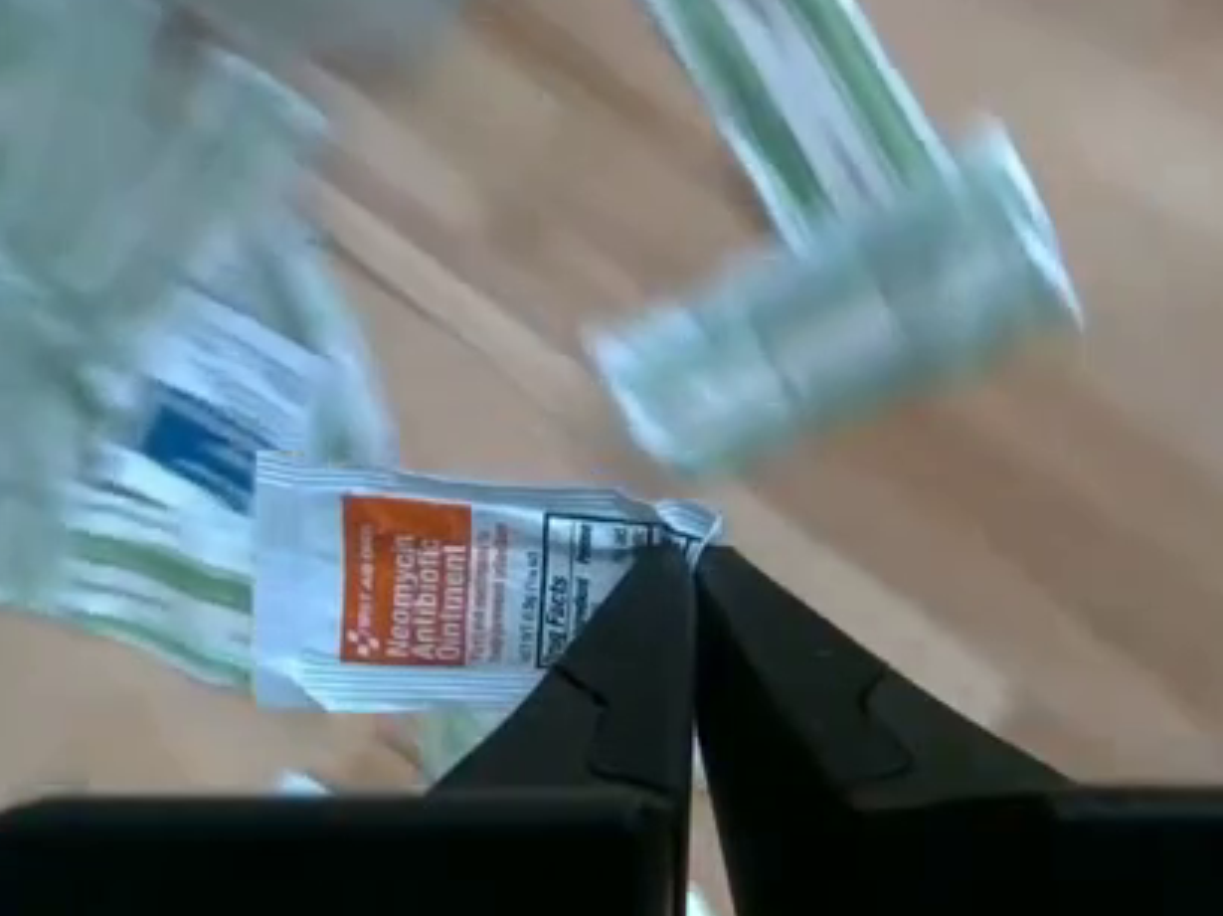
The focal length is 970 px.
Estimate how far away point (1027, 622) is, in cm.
18.2
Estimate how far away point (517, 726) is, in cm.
6.5
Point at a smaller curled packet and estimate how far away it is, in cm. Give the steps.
Location: (434, 580)
Edge pixels: (467, 702), (490, 485)
Size in the image = √((490 - 467)² + (702 - 485)²) = 218 px
Physical size ≈ 4.8 cm
Depth = focal length · physical size / size in the image = 970 · 4.8 / 218 = 21.4 cm
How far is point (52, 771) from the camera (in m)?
0.244
